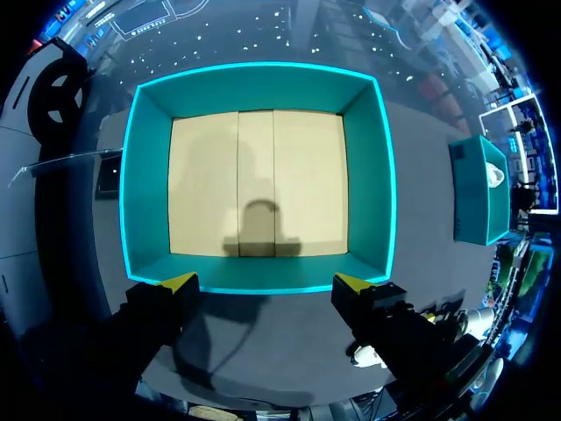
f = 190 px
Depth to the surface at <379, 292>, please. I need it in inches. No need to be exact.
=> 3 in
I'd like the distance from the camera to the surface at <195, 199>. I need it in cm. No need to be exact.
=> 33 cm
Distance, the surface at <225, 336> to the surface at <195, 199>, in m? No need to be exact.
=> 0.31 m
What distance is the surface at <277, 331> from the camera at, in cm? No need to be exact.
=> 35 cm
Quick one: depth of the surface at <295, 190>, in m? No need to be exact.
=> 0.33 m
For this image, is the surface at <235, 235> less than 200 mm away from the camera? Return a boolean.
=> false
